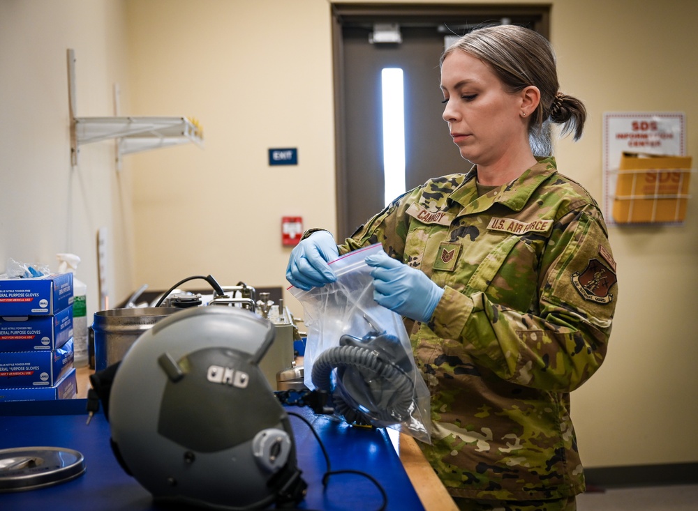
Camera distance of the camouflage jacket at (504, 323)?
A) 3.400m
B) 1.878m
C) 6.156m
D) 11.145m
B
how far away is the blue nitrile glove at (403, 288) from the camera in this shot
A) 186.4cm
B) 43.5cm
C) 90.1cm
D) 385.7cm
A
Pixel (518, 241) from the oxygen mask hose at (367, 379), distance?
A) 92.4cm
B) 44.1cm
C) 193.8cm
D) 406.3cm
B
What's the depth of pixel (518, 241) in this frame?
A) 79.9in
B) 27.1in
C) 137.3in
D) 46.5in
A
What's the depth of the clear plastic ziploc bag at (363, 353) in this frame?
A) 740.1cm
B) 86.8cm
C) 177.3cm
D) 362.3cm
C
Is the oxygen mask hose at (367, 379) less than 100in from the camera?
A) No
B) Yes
B
